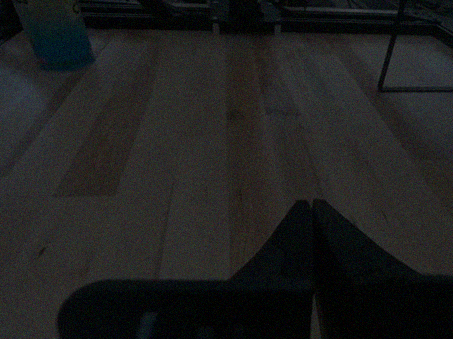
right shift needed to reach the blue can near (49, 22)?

no

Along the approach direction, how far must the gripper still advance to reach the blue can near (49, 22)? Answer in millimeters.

307

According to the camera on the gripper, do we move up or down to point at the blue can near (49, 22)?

up

